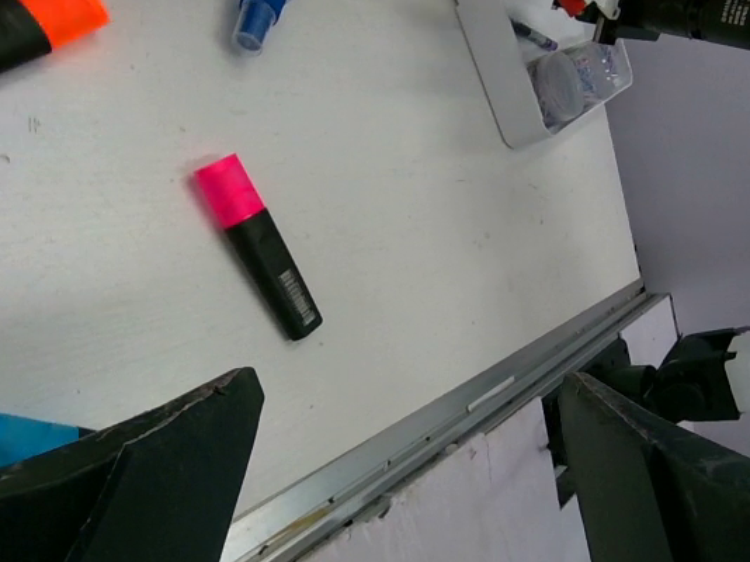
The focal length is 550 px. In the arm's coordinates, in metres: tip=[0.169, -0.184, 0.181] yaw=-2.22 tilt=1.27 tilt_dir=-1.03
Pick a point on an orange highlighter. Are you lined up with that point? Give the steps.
Orange highlighter: at (37, 13)
Spot straight below the gripper: (144, 403)
Offset right in the image ≈ -0.068 m
Offset up in the image ≈ 0.154 m
Image right, in the arm's axes = (cos(yaw), sin(yaw)) = (cos(-2.22), sin(-2.22)) = (-0.605, -0.797)
Image up, in the arm's axes = (-sin(yaw), cos(yaw)) = (0.797, -0.605)
Move = offset right · image right + offset up · image up = -0.068 · (-0.605, -0.797) + 0.154 · (0.797, -0.605) = (0.164, -0.039) m
New position = tip + move = (0.169, -0.184) + (0.164, -0.039) = (0.333, -0.223) m
Length of the move = √(0.164² + (-0.039)²) = 0.169 m
Lined up (within 0.02 m)? 0.169 ≥ 0.02, so no
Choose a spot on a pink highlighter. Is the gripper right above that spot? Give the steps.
Pink highlighter: at (236, 205)
Spot straight below the gripper: (144, 403)
Offset right in the image ≈ 0.026 m
Offset up in the image ≈ 0.101 m
Image right, in the arm's axes = (cos(yaw), sin(yaw)) = (cos(-2.22), sin(-2.22)) = (-0.605, -0.797)
Image up, in the arm's axes = (-sin(yaw), cos(yaw)) = (0.797, -0.605)
Move = offset right · image right + offset up · image up = 0.026 · (-0.605, -0.797) + 0.101 · (0.797, -0.605) = (0.065, -0.082) m
New position = tip + move = (0.169, -0.184) + (0.065, -0.082) = (0.234, -0.266) m
Length of the move = √(0.065² + (-0.082)²) = 0.105 m
Lined up (within 0.02 m)? 0.105 ≥ 0.02, so no
